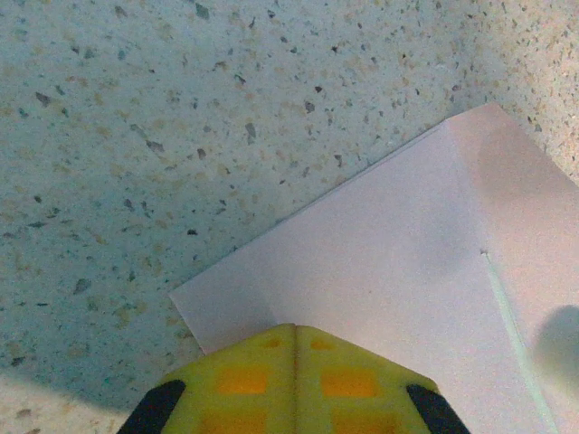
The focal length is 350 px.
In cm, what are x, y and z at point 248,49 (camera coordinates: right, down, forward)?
(-1.1, -4.4, 9.3)

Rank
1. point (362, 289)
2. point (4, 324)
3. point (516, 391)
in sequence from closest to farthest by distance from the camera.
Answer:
point (4, 324) → point (362, 289) → point (516, 391)

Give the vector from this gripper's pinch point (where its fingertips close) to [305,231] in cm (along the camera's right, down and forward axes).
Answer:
(0.3, -3.0, 0.6)

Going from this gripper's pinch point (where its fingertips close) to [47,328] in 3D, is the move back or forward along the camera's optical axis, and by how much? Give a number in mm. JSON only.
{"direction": "back", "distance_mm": 22}

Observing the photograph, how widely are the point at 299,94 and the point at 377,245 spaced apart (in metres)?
0.052

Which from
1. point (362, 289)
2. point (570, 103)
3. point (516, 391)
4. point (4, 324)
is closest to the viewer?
point (4, 324)

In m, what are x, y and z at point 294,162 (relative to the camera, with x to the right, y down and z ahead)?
(0.001, -0.015, 0.098)

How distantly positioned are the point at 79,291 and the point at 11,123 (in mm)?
36

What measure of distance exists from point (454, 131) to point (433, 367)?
0.084 metres

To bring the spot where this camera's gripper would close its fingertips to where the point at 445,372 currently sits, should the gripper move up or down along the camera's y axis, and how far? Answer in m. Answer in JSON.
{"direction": "down", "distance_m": 0.020}

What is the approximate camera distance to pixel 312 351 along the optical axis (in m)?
0.076

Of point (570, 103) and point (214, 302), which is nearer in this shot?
point (214, 302)

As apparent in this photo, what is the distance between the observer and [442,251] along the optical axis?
124 millimetres

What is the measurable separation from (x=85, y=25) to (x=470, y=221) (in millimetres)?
133

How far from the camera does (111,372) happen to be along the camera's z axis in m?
0.076

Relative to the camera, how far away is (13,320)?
0.069 m

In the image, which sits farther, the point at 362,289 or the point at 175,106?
the point at 362,289

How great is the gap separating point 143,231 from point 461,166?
0.368 ft

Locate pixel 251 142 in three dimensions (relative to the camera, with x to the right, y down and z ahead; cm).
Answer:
(-1.0, -2.0, 9.3)

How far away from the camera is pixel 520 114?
149 mm

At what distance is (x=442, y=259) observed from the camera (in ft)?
0.405

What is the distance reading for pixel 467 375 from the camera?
12.5 centimetres

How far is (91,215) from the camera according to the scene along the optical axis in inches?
2.97

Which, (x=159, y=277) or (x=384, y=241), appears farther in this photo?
(x=384, y=241)

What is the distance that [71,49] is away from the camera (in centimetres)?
7.5

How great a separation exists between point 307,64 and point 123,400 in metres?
0.097

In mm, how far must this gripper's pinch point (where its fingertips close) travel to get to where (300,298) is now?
13
